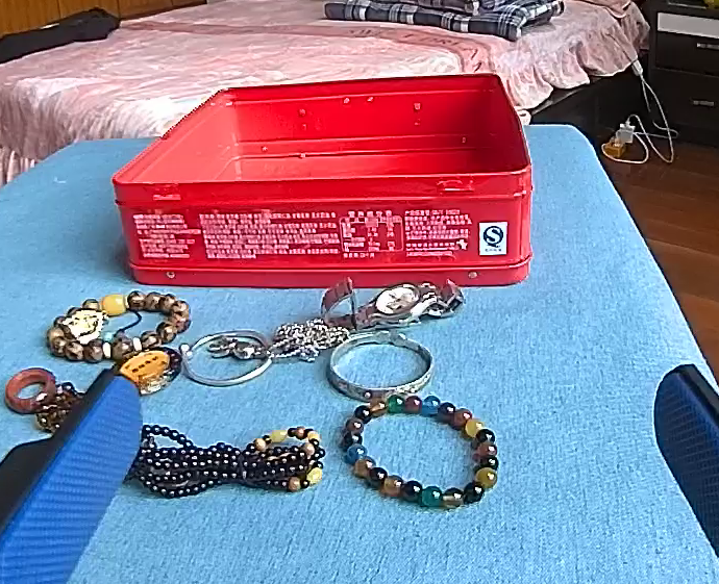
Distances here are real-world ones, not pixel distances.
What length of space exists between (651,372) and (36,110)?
4.248 ft

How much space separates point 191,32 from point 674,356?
1.77m

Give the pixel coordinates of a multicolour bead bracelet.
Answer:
(421, 449)

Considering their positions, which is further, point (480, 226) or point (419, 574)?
point (480, 226)

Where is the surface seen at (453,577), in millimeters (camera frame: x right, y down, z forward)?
(30, 98, 202)

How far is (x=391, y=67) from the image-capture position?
1169mm

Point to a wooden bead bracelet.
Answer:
[117,327]

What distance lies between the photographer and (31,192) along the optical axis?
55.0cm

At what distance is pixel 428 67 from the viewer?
1226 mm

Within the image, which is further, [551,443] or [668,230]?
[668,230]

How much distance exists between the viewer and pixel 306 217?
34.9 cm

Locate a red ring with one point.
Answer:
(33, 389)

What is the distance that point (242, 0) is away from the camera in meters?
2.46

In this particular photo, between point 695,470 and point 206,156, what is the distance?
1.543ft

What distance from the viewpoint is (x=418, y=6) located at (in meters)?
1.50

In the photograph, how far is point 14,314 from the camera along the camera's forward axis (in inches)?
14.42

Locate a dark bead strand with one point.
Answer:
[231, 459]

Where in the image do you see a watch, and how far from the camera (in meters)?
[393,303], 0.335 meters

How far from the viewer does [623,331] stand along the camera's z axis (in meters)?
0.31

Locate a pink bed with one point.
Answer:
(273, 64)

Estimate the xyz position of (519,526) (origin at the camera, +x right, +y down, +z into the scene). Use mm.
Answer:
(56, 86, 216)

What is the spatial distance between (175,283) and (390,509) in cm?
21.4

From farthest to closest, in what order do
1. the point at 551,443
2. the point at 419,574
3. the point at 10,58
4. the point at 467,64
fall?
1. the point at 10,58
2. the point at 467,64
3. the point at 551,443
4. the point at 419,574
